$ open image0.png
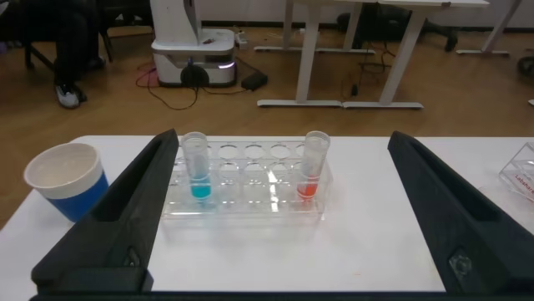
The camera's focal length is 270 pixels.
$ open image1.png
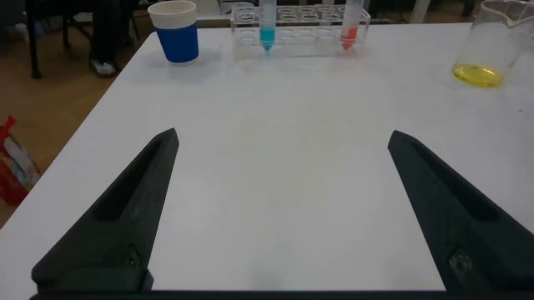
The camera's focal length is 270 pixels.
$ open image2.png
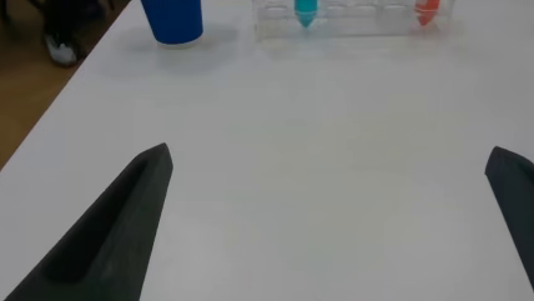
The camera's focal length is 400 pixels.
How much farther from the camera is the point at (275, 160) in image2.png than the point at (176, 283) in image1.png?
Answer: 12.1 cm.
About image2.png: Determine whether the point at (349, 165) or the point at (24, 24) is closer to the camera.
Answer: The point at (349, 165).
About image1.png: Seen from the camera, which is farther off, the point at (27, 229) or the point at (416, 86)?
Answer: The point at (416, 86).
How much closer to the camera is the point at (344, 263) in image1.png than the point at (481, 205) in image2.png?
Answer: 6.1 cm.
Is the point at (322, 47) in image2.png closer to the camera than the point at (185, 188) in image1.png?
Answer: No.
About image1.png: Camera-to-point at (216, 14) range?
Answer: Approx. 199.7 cm.
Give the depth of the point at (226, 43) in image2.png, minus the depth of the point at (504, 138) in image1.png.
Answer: 17.1 cm.
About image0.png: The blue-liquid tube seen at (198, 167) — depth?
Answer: Approx. 33.2 cm.
